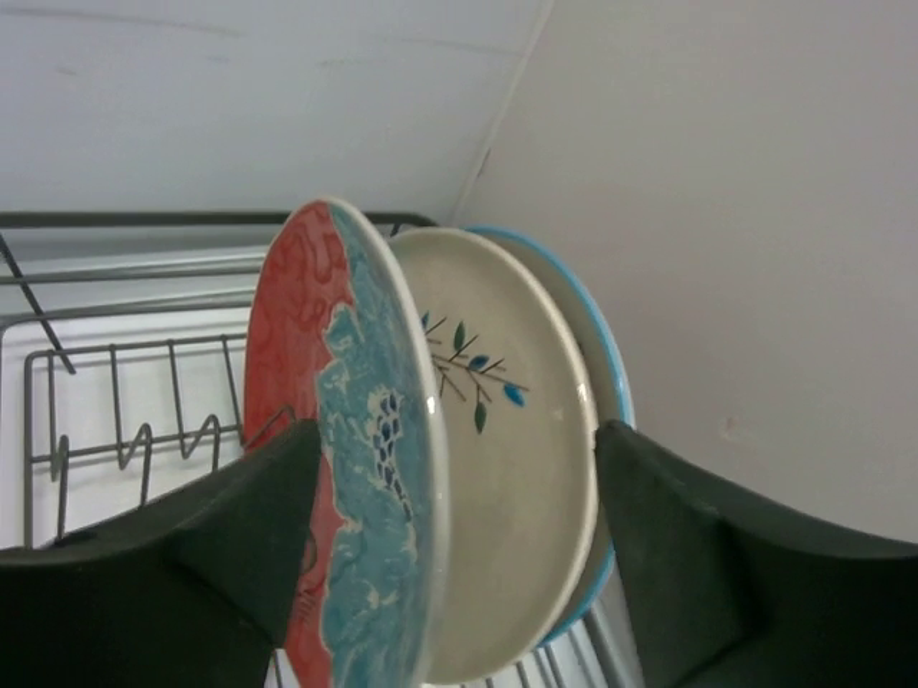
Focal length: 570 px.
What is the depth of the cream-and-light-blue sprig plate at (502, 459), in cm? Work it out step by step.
Real size ≈ 16.8 cm
Edge pixels: (485, 237), (522, 654)
Size in pixels = √((522 - 485)² + (654 - 237)²) = 419 px
Distance = focal length · real size / size in pixels = 570 · 16.8 / 419 = 22.9 cm
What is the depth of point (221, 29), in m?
0.31
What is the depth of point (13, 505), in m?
0.29
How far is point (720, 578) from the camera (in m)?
0.08
